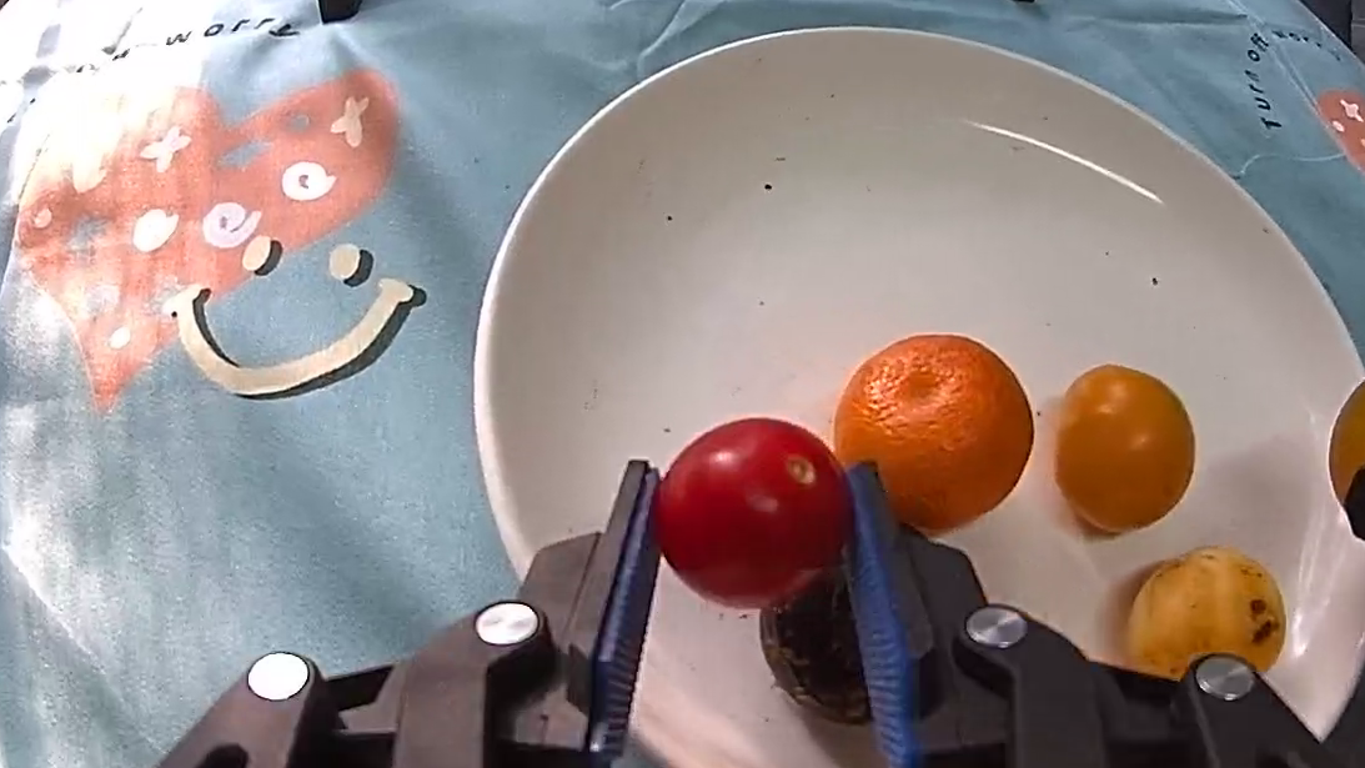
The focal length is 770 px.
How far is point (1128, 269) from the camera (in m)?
0.240
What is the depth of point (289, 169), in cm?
22.2
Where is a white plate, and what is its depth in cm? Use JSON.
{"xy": [786, 206], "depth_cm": 23.5}
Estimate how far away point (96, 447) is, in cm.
15.0
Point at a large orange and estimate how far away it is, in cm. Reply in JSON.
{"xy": [938, 415], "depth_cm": 15.6}
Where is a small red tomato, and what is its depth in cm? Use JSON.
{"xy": [751, 505], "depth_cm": 10.4}
